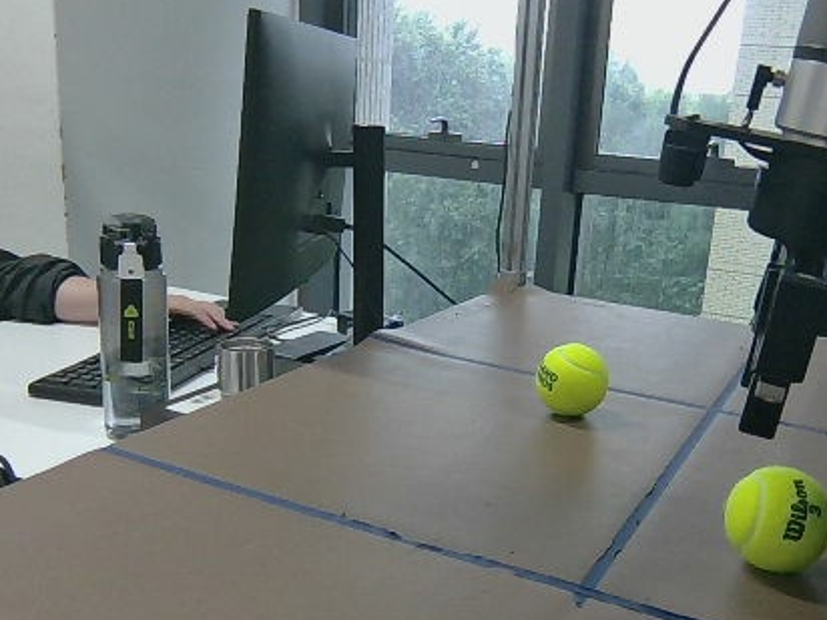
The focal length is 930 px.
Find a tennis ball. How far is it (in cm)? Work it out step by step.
Pixel: (777, 516)
Edge pixels: (778, 466), (778, 570)
Size in pixels = 570 - 466 = 104 px
Physical size ≈ 6.6 cm
Distance from the camera = focal length × physical size / size in pixels = 930 × 6.6 / 104 = 59.0 cm
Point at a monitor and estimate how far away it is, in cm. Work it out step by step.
Pixel: (302, 65)
Edge pixels: (284, 295), (303, 25)
Size in pixels = √((303 - 284)² + (295 - 25)²) = 271 px
Physical size ≈ 31.4 cm
Distance from the camera = focal length × physical size / size in pixels = 930 × 31.4 / 271 = 107.8 cm
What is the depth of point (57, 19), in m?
2.14
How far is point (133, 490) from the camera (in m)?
0.66
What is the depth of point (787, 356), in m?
0.51
